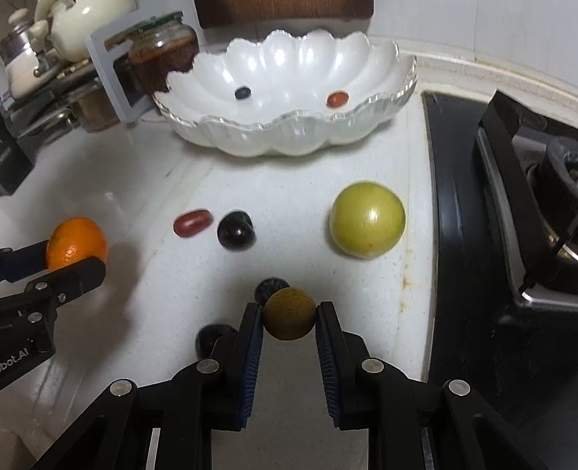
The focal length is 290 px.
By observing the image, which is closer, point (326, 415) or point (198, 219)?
point (326, 415)

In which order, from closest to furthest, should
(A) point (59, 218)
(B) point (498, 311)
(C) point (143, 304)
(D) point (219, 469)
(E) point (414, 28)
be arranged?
(D) point (219, 469), (B) point (498, 311), (C) point (143, 304), (A) point (59, 218), (E) point (414, 28)

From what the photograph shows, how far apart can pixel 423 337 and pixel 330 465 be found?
0.291ft

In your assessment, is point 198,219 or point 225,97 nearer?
point 198,219

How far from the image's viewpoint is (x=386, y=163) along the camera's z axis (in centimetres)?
24.9

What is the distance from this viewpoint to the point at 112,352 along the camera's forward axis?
0.551 feet

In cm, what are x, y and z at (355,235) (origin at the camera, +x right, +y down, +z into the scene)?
(3.8, 0.0, 16.5)

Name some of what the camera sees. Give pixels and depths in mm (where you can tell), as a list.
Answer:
- yellow-green round fruit (366,220): 161 mm
- small brown-yellow fruit (290,314): 111 mm
- gas stove (569,247)

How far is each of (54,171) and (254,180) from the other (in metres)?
0.376

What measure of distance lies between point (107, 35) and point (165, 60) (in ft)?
0.351

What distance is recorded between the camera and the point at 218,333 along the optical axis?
149mm

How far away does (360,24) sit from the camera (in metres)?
0.331

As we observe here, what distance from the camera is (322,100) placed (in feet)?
1.063

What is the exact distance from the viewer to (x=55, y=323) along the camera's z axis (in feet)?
0.611

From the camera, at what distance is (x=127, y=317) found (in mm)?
185

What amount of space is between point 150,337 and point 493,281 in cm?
23.3

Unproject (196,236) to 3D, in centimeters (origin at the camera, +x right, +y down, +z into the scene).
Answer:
(-7.3, 0.1, 22.4)

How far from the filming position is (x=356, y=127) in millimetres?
220
